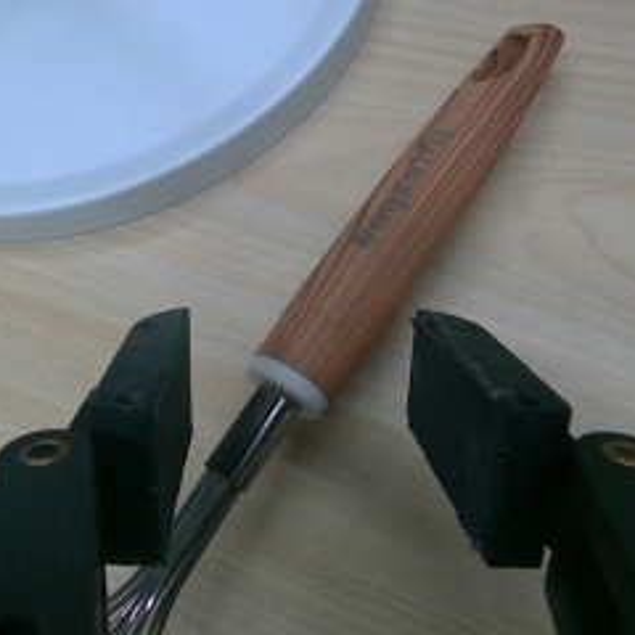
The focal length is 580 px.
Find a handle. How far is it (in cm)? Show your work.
Location: (342, 308)
Opposite edges: (379, 185), (446, 232)
Span in pixels = √((446 - 379)² + (232 - 185)²) = 82 px
Actual span ≈ 1.8 cm
Distance from the camera = focal length · actual span / span in pixels = 580 · 1.8 / 82 = 12.7 cm
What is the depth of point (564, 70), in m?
0.159
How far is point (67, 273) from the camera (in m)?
0.161
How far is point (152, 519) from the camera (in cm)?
7.3
